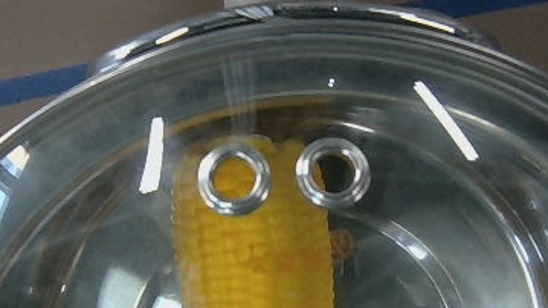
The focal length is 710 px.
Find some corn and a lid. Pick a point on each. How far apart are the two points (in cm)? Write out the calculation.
Corn: pixel (255, 270), depth ~ 21.8 cm
Lid: pixel (295, 212), depth ~ 21.7 cm
Gap across the image ~ 2.2 cm
Depth gap = 21.8 - 21.7 = 0.1 cm
Straight-line distance = sqrt(gap across the image**2 + depth gap**2) = sqrt(2.2**2 + 0.1**2) = 2.2 cm
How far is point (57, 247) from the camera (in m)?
0.22
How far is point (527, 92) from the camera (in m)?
0.18
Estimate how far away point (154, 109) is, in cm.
18.9
